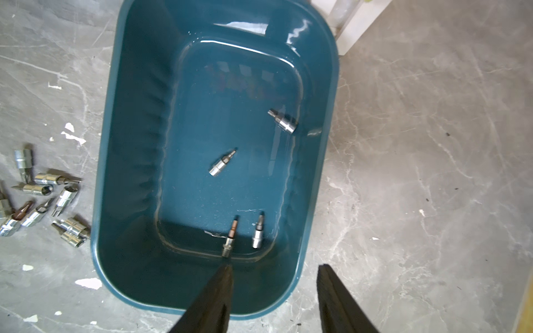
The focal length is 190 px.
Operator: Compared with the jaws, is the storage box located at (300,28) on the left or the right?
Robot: right
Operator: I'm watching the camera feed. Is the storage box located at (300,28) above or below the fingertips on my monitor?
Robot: above
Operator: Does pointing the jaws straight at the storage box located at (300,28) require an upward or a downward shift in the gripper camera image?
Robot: up
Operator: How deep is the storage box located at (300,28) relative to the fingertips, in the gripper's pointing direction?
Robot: ~12.9 centimetres
